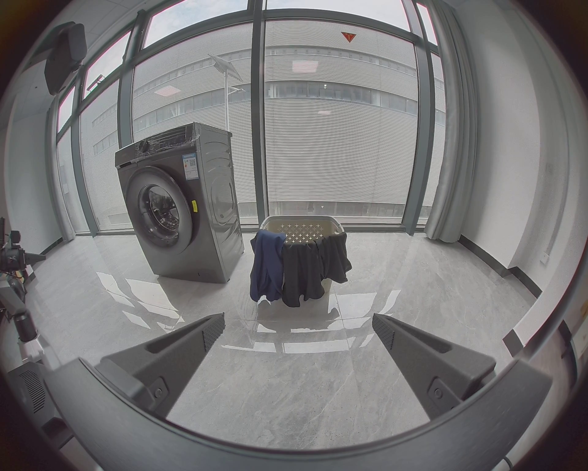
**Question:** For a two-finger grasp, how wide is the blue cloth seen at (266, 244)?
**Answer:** about 12.6 cm

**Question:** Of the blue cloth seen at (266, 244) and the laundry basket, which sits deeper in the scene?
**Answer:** the laundry basket

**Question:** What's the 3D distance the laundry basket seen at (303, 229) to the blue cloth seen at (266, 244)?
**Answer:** about 32.4 cm

